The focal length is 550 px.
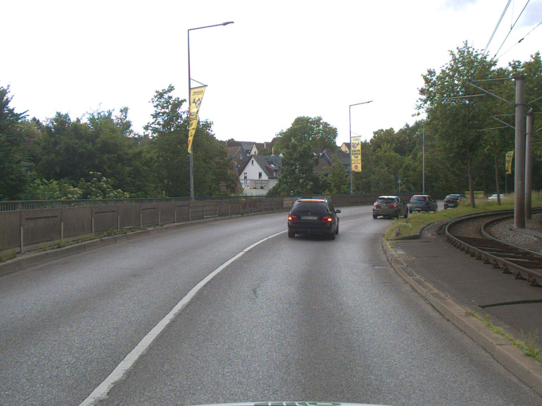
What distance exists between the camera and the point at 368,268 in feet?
41.2

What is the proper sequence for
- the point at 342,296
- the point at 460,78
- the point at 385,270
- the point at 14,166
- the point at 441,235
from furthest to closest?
the point at 460,78 > the point at 14,166 > the point at 441,235 > the point at 385,270 > the point at 342,296

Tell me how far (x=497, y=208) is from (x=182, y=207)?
32.5 meters

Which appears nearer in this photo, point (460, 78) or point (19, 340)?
point (19, 340)

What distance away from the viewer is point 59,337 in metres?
5.92

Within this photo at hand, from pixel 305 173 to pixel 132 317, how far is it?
186ft

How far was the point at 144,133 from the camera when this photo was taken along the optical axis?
44.2m

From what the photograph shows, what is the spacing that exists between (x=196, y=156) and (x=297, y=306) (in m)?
31.5

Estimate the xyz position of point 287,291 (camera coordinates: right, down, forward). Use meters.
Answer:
(0.27, 1.41, 9.12)

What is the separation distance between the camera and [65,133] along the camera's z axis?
110 feet

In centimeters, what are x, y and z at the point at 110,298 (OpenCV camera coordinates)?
(-241, 137, 819)

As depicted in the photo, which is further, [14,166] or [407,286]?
[14,166]

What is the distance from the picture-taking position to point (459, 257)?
40.7 ft

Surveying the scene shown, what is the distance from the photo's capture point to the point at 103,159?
3117 cm

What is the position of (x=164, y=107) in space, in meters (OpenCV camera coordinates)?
(-7.75, -6.66, 39.84)

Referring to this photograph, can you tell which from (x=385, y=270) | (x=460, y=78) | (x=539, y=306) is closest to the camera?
(x=539, y=306)

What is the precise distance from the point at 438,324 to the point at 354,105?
54.1 m

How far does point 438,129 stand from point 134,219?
31.8 meters

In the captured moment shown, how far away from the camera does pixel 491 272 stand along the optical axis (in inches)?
396

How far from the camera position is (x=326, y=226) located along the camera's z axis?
1960 centimetres

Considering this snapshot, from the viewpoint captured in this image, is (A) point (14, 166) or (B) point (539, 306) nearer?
(B) point (539, 306)

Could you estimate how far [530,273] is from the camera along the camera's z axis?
9290 millimetres

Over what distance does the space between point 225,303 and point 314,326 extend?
1.74 meters
